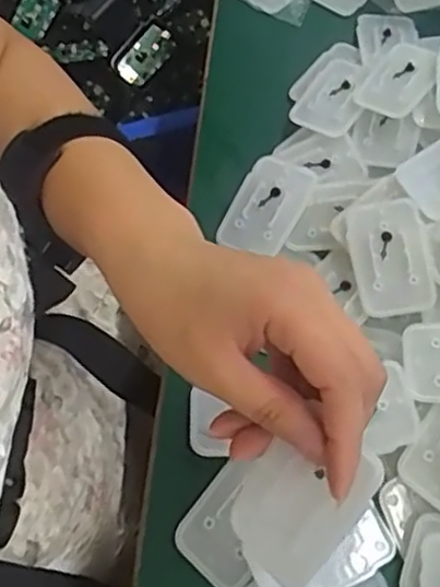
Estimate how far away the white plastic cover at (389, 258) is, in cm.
41.0
